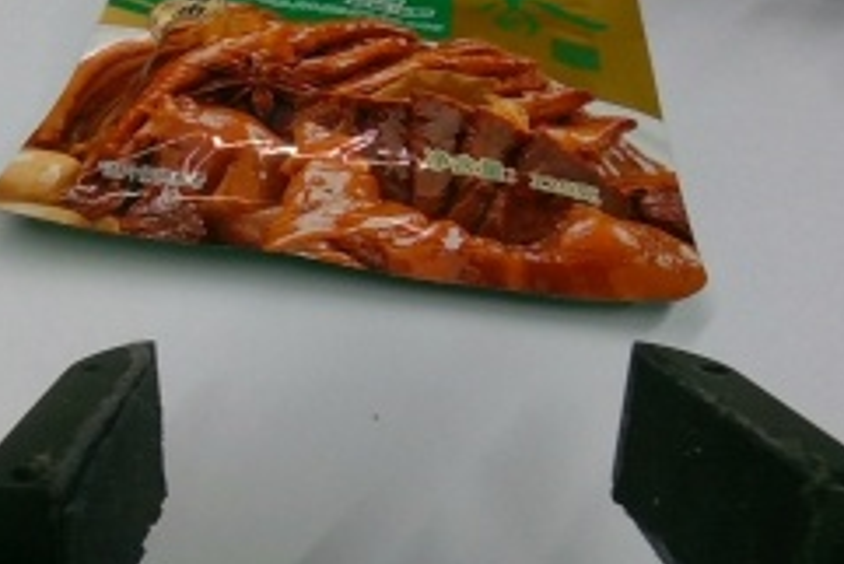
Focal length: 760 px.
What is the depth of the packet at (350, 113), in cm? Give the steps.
Physical span ≈ 16.6 cm
Opposite edges: (47, 113), (656, 113)
Span in pixels = 656 − 47 = 609 px
Distance from the camera = focal length × physical span / span in pixels = 760 × 16.6 / 609 = 20.7 cm
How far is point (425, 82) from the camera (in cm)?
20.3
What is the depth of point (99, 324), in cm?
17.0
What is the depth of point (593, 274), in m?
0.17
